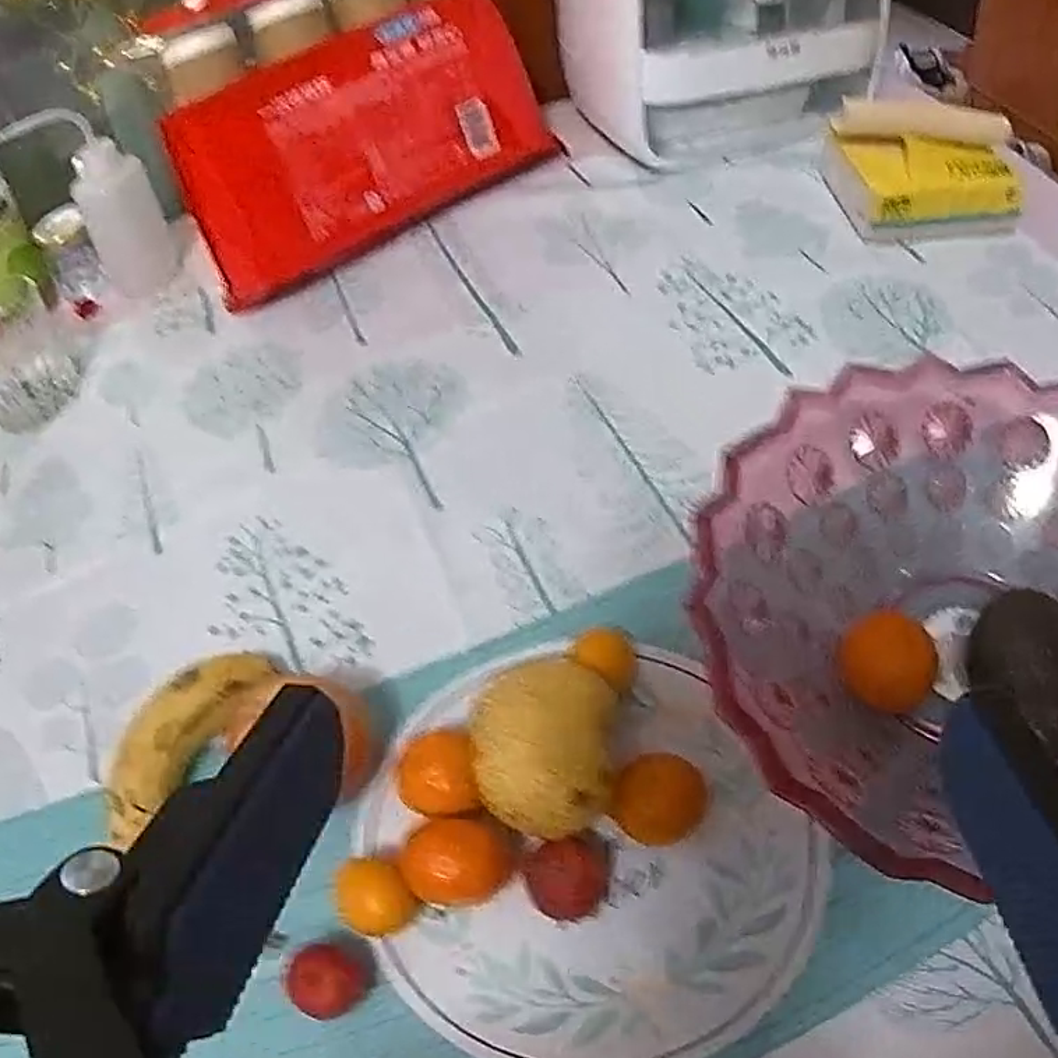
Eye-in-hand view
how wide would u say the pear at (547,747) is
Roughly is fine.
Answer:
Best guess: 6 centimetres.
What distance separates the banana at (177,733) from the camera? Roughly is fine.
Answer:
Estimated at 35 centimetres.
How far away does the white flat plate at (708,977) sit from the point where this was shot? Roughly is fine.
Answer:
That's 30 centimetres.
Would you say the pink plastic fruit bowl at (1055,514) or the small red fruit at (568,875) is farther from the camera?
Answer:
The pink plastic fruit bowl, by depth.
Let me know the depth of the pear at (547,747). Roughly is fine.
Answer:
31 centimetres, roughly.
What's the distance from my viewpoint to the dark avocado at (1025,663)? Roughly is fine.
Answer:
33 centimetres from the camera.
